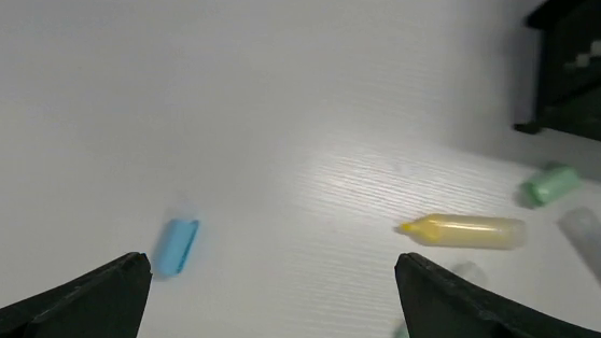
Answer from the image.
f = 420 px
Would the horizontal pixel coordinate of the centre be smaller than that of the yellow marker @ (433, 229)?
=> Yes.
If a laser pointer's dot moved from the green marker @ (556, 182) to the yellow marker @ (433, 229) on a screen displaying this picture, would it travel left or right?
=> Left.
As the wrist camera sees it, which direction, left or right, brings the gripper toward contact with the green marker @ (556, 182)?
=> Right.
